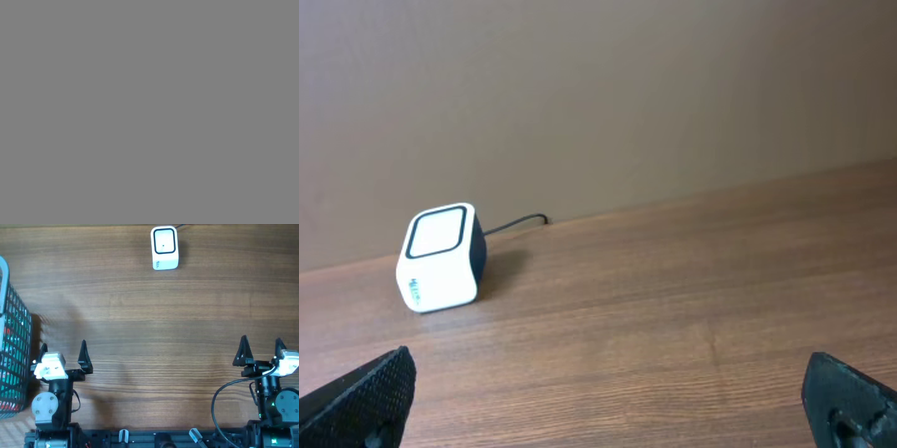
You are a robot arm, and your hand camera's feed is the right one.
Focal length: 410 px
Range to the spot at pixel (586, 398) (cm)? 32.0
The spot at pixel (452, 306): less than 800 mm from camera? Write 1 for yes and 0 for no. 1
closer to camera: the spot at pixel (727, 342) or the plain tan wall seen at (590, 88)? spot at pixel (727, 342)
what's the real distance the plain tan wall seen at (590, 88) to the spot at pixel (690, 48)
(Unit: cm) 14.2
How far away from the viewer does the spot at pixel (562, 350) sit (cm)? 37.5
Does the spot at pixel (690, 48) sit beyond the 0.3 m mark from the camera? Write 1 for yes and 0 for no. 1
